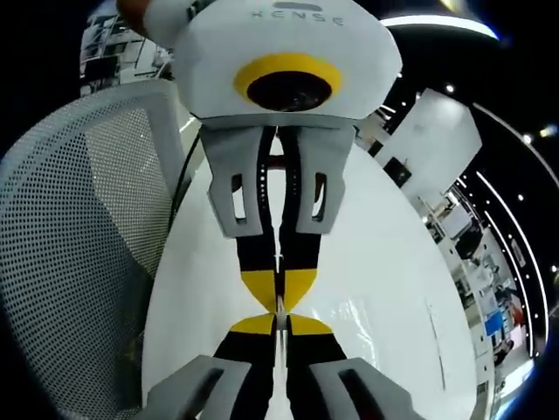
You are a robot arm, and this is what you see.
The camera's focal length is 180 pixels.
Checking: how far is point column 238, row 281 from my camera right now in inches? 7.7 inches
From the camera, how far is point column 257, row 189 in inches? 4.0 inches
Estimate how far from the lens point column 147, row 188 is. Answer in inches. 7.7 inches
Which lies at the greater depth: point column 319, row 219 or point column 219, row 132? point column 319, row 219
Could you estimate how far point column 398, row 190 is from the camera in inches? 43.1 inches
